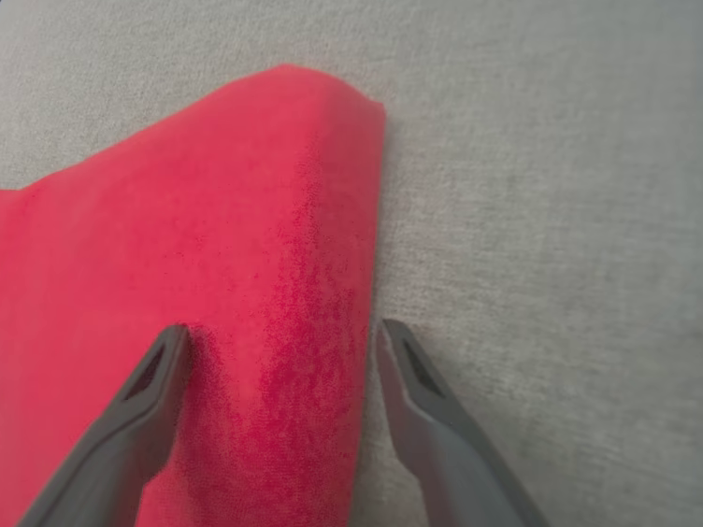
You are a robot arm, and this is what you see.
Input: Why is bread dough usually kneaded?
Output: To develop the gluten
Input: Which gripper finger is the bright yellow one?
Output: Neither finger is yellow; both of them are dark grey.
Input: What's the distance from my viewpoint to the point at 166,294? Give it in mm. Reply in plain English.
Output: I'd say 114 millimetres.
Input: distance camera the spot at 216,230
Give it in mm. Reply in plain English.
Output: Its depth is about 110 millimetres.
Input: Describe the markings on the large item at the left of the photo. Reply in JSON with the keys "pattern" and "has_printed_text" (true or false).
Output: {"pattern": "plain", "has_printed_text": false}
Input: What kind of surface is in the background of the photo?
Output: A plain grey, fabric-like surface
